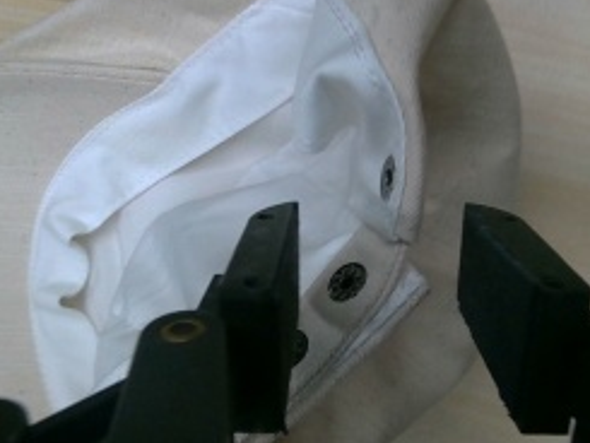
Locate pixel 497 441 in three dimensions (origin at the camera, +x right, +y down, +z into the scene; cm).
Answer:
(7.1, 7.7, 17.8)

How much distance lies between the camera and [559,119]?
16.8 cm

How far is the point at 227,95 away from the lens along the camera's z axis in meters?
0.197

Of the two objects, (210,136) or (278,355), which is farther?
(210,136)

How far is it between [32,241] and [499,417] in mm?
204

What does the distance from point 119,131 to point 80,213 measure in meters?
0.039

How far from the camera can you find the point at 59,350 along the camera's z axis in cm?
23.6

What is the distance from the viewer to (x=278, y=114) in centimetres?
19.2

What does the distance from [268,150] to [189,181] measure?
0.116ft

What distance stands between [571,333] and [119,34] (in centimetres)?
20.2

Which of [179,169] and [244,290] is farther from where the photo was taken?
[179,169]

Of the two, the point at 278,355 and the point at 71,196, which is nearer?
the point at 278,355

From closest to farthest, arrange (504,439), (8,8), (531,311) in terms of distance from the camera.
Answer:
1. (531,311)
2. (504,439)
3. (8,8)

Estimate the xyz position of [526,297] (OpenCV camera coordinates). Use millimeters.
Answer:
(33, 11, 73)

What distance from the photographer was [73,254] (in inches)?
9.19

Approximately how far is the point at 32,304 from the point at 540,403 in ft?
0.738

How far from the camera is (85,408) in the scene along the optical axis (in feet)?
0.215

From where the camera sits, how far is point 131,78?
0.215 metres

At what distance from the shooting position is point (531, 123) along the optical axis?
0.562 ft

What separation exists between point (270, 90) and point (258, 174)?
0.031 m

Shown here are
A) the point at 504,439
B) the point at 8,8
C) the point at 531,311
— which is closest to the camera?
the point at 531,311

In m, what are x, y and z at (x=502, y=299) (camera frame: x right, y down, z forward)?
(0.033, 0.012, 0.081)

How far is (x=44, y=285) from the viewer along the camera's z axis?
9.40 inches
